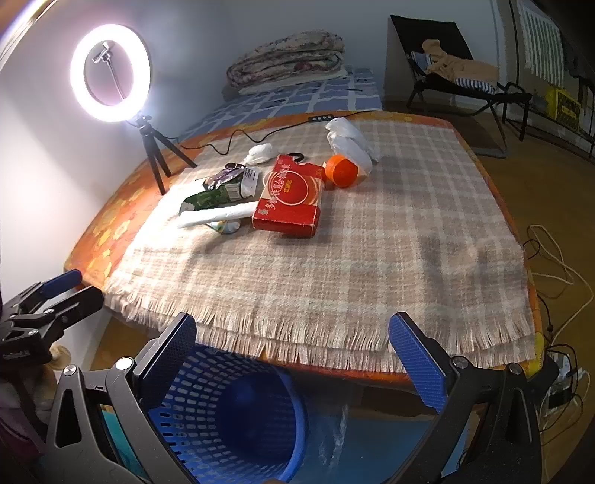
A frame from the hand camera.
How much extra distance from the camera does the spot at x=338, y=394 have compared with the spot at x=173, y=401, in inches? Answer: 4.3
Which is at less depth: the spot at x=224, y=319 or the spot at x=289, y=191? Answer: spot at x=224, y=319
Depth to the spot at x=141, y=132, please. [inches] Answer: 16.0
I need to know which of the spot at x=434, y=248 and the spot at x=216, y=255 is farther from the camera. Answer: spot at x=216, y=255
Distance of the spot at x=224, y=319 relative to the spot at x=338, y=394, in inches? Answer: 12.4
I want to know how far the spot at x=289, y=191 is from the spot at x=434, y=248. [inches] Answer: 7.8
